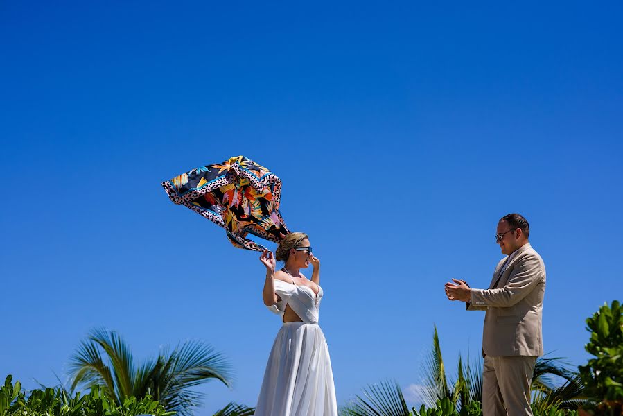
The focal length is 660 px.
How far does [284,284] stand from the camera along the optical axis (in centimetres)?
591

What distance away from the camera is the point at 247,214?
21.5ft

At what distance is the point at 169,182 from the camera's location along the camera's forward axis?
20.5ft

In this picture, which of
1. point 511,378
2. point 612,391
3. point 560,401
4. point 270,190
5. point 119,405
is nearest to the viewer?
point 612,391

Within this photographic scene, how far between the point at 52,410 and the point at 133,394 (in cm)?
357

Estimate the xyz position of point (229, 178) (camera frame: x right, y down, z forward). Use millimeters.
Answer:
(-809, -291, 6574)

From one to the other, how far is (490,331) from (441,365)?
330cm

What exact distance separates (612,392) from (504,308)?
2.88 meters

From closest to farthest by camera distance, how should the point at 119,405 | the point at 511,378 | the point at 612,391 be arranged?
1. the point at 612,391
2. the point at 511,378
3. the point at 119,405

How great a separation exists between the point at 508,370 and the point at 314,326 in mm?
1709

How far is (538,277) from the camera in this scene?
19.1ft

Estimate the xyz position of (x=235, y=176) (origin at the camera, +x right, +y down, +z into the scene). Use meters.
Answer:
(-0.75, -0.31, 6.61)

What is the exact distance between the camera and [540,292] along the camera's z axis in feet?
19.4

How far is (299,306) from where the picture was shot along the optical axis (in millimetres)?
5922

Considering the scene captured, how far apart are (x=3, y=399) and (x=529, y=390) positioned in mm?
5110

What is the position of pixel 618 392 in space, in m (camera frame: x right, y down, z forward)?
(1.37, 0.82, 2.97)

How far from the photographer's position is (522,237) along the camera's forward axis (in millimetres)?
6047

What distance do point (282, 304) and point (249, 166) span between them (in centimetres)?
155

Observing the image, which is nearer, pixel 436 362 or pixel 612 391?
pixel 612 391

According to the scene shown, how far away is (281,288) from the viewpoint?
586 cm

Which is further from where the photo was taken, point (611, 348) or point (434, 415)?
point (434, 415)

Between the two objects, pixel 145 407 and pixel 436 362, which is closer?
pixel 145 407

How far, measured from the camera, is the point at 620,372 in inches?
118
